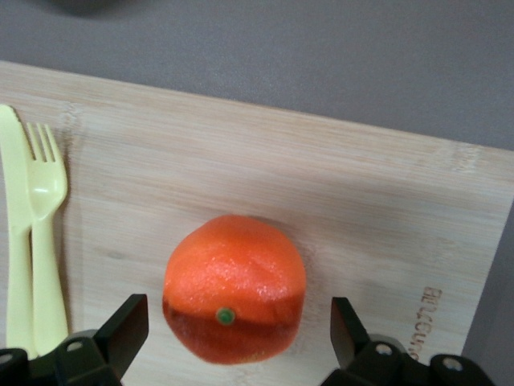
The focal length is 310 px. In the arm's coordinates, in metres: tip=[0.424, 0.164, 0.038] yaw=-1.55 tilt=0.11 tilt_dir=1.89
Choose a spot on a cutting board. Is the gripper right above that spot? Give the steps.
Cutting board: pixel (393, 215)
Spot straight below the gripper: (240, 314)
Gap right in the picture ~ 0.086 m
Gap up in the picture ~ 0.047 m
Picture right, in the arm's axes = (cos(yaw), sin(yaw)) = (cos(-1.55), sin(-1.55)) = (0.021, -1.000)
Picture up, in the arm's axes = (-sin(yaw), cos(yaw)) = (1.000, 0.021)
Move = gap right * picture right + gap up * picture up = 0.086 * (0.021, -1.000) + 0.047 * (1.000, 0.021) = (0.049, -0.085) m
Target = tip + move = (0.424, 0.164) + (0.049, -0.085) = (0.473, 0.079) m
Distance to move = sqrt(0.049**2 + (-0.085)**2) = 0.098 m
Lined up (within 0.02 m)? 0.098 >= 0.02, so no
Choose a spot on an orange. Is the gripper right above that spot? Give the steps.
Orange: pixel (234, 293)
Spot straight below the gripper: (240, 314)
Gap right in the picture ~ 0.002 m
Gap up in the picture ~ 0.022 m
Picture right, in the arm's axes = (cos(yaw), sin(yaw)) = (cos(-1.55), sin(-1.55)) = (0.021, -1.000)
Picture up, in the arm's axes = (-sin(yaw), cos(yaw)) = (1.000, 0.021)
Move = gap right * picture right + gap up * picture up = 0.002 * (0.021, -1.000) + 0.022 * (1.000, 0.021) = (0.022, -0.002) m
Target = tip + move = (0.424, 0.164) + (0.022, -0.002) = (0.446, 0.162) m
Distance to move = sqrt(0.022**2 + (-0.002)**2) = 0.022 m
Lined up (within 0.02 m)? 0.022 >= 0.02, so no
